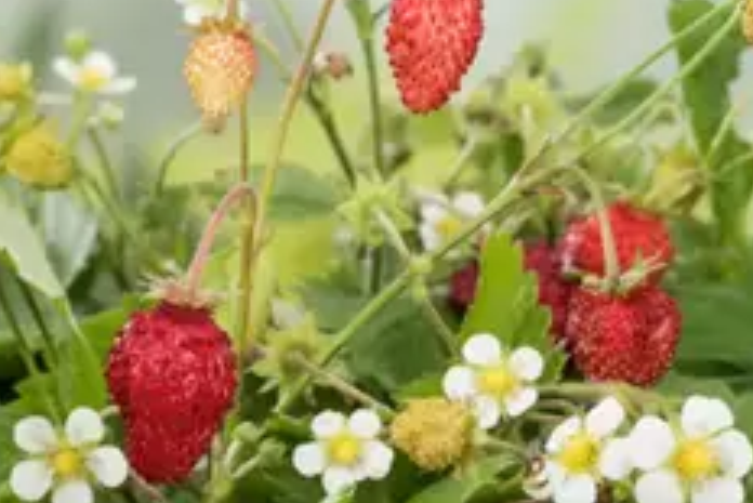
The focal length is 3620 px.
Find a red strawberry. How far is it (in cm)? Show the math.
Pixel: (170, 387)
Opposite edges: (163, 481), (176, 303)
Size in the image = √((176 − 163)² + (481 − 303)²) = 178 px
Real size ≈ 2.0 cm
Distance from the camera = focal length × real size ÷ size in the image = 3620 × 2.0 ÷ 178 = 40.7 cm
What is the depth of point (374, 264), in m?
0.492
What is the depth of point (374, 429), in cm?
40.9
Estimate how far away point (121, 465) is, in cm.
42.0
